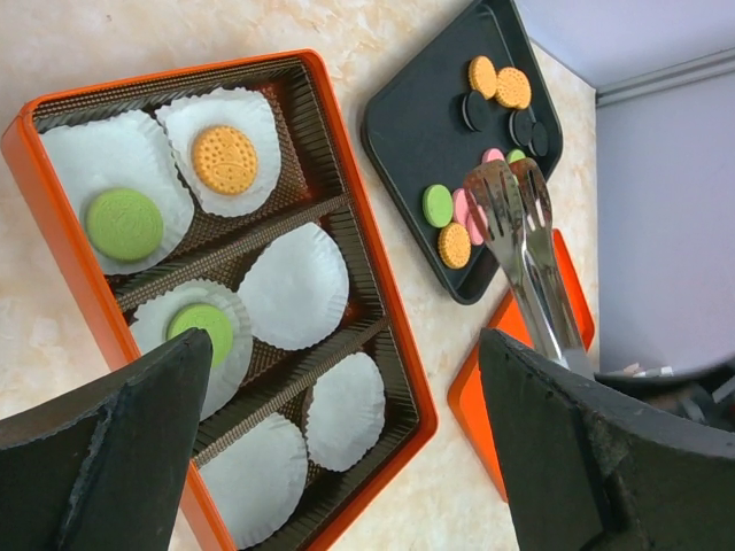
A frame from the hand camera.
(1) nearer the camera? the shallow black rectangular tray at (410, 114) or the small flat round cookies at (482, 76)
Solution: the shallow black rectangular tray
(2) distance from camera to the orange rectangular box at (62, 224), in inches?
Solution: 9.2 inches
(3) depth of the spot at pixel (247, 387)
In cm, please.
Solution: 34.4 centimetres
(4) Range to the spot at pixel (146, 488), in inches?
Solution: 3.9 inches
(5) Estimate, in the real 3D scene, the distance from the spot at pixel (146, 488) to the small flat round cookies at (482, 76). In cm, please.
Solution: 58.5 centimetres
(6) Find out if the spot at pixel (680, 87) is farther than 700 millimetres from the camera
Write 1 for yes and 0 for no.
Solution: 1
